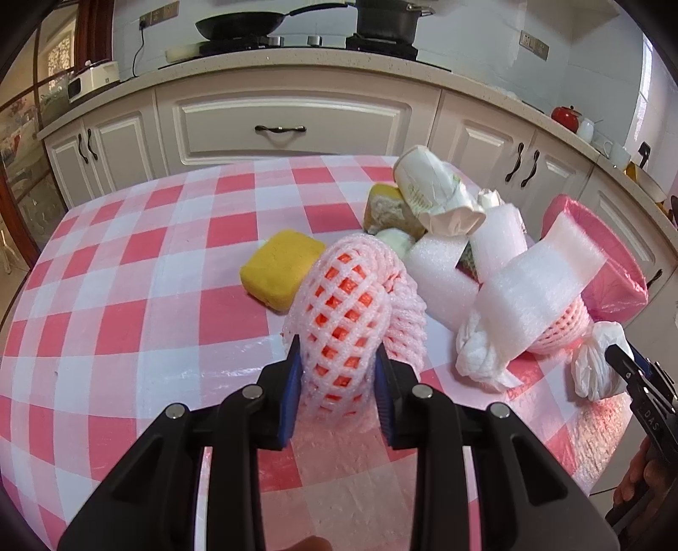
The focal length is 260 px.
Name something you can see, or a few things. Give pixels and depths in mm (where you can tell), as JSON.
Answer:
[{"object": "table", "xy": [127, 297], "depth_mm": 194}, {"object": "pink foam net sleeve", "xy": [339, 314]}, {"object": "counter", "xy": [296, 58], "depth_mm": 402}]

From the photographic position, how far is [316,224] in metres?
0.287

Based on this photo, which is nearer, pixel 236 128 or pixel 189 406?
pixel 189 406

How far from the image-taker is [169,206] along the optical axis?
294 mm

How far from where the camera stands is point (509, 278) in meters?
0.140

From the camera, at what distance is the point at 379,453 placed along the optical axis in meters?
0.140

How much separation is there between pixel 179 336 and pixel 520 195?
2.878ft

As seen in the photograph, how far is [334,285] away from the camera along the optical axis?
0.114 metres

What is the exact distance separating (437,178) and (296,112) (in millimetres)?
490

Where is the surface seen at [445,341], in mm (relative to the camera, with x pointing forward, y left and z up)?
(201, -90, -52)

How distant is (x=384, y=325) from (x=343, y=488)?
111 millimetres

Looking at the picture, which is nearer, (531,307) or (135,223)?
(531,307)

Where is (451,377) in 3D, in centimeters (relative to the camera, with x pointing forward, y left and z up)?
(18.0, -8.8, -7.6)

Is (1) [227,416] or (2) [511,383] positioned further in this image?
(2) [511,383]

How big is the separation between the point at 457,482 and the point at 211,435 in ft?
0.231

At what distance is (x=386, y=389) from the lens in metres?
0.086

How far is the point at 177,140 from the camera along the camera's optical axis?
0.560 metres

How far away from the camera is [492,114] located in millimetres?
469
